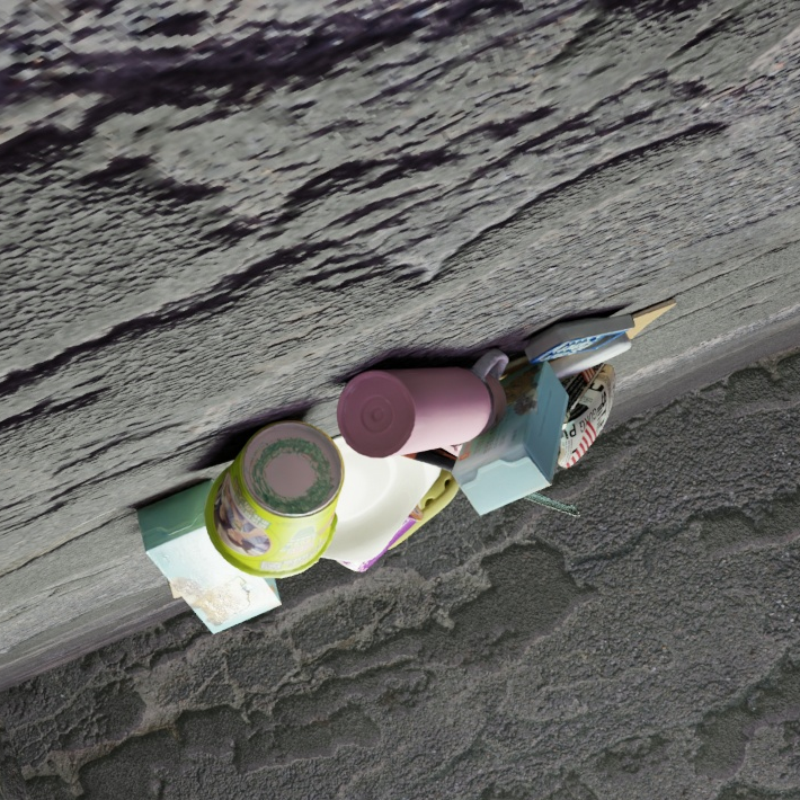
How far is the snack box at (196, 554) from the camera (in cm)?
97.9
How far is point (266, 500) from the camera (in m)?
0.774
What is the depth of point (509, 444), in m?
0.928
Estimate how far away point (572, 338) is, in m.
0.931
